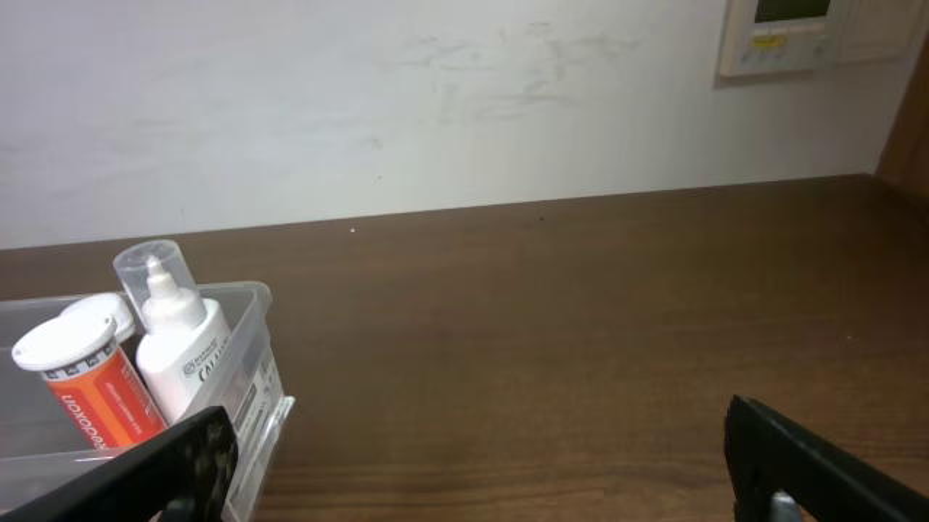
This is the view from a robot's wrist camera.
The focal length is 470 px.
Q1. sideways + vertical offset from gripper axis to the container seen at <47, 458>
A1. left by 171 millimetres, then down by 84 millimetres

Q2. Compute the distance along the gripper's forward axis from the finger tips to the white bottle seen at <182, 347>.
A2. roughly 130 millimetres

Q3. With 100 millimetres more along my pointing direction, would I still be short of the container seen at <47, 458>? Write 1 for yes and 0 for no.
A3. 0

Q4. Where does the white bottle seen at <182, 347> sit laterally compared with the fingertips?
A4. left by 146 millimetres

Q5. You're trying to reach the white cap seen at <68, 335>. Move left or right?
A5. left

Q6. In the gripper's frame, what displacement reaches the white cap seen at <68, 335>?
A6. left by 165 millimetres, then down by 39 millimetres, then forward by 92 millimetres

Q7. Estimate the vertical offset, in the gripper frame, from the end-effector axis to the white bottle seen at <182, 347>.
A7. down by 72 millimetres

